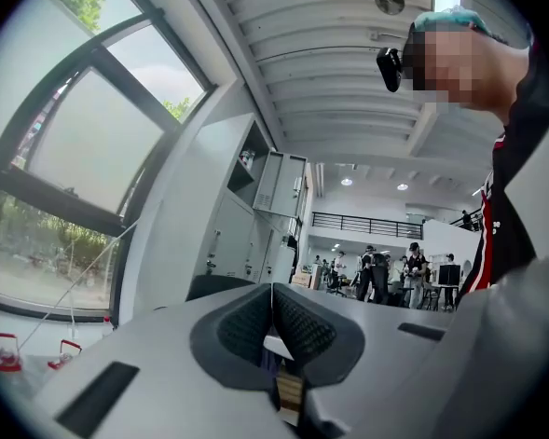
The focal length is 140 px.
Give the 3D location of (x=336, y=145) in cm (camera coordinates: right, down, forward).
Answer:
(92.8, -108.7, 184.4)

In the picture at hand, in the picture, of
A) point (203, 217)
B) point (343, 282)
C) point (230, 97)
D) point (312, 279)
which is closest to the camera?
point (203, 217)

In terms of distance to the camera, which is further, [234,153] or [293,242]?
[293,242]

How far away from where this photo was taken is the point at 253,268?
87.1 centimetres

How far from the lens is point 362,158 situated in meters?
1.76

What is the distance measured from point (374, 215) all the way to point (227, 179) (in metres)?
5.93

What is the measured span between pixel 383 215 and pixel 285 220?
5.33m

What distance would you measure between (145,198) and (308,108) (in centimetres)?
199.0

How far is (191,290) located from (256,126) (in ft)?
2.80

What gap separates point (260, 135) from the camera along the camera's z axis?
77.6 cm

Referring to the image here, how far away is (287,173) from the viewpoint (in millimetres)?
863

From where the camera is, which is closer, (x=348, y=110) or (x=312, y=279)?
(x=348, y=110)

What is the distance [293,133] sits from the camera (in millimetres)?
1989

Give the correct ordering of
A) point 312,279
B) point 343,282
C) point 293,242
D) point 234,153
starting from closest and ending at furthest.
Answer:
1. point 234,153
2. point 293,242
3. point 343,282
4. point 312,279

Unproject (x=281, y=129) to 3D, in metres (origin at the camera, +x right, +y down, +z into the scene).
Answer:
(0.101, -1.363, 1.898)

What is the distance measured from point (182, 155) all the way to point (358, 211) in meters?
5.80

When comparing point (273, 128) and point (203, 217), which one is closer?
point (203, 217)

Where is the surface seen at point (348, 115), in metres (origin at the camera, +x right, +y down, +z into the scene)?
(0.956, -1.342, 1.444)

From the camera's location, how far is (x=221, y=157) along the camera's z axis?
0.59m

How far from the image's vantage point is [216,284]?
0.48 meters

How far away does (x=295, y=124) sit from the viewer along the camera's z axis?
5.931ft

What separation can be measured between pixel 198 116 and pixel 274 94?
3.524 feet

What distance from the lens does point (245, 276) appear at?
2.588 ft
